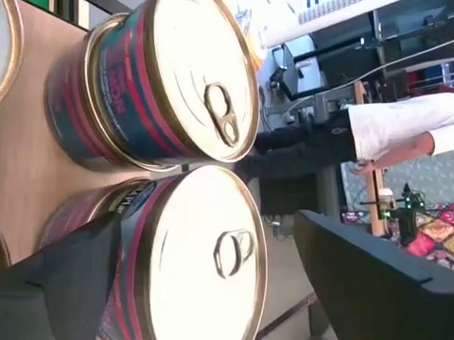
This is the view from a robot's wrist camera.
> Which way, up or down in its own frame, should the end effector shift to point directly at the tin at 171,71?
up
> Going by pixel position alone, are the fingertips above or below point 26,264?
Above.
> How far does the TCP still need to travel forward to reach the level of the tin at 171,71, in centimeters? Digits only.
3.3
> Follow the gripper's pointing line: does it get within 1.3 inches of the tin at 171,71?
No.
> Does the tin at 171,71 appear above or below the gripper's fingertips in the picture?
Above.
